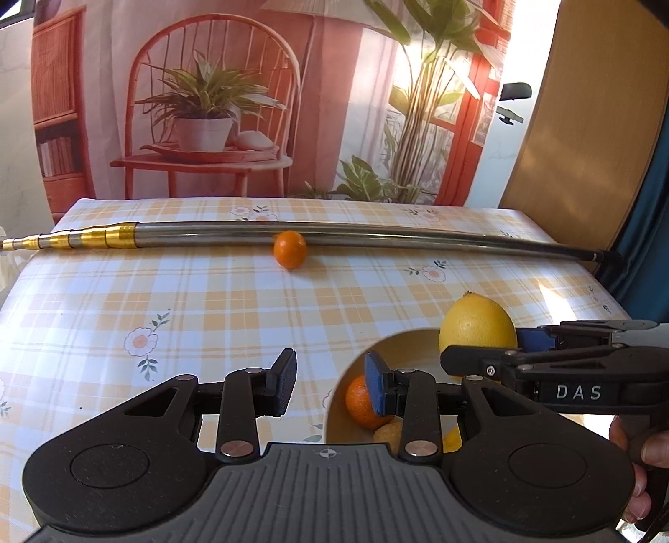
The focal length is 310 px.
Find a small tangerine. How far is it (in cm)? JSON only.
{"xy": [289, 249], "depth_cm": 31.3}
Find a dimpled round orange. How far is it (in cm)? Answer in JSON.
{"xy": [360, 403], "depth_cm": 18.6}
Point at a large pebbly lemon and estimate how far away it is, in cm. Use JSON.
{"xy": [477, 326], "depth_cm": 17.8}
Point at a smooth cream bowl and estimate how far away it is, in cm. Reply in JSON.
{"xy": [335, 411], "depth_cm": 18.6}
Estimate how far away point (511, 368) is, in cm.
13.3
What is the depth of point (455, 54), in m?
0.550
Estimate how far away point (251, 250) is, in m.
0.343
